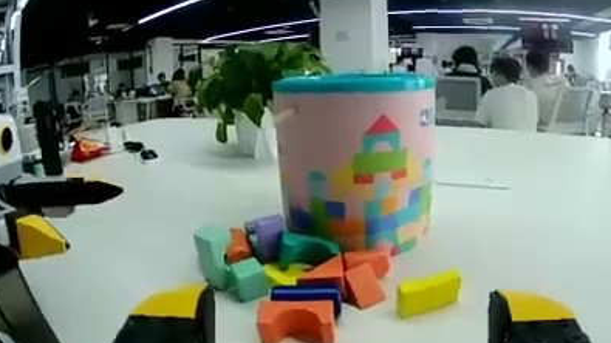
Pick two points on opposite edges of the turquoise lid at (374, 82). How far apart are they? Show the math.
Actual span ≈ 17.6 cm
Opposite edges: (274, 84), (433, 81)
Span in the image = √((433 - 274)² + (84 - 81)²) = 159 px
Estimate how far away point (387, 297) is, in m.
0.289
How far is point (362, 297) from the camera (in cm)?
28.0
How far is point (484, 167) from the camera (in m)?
0.652
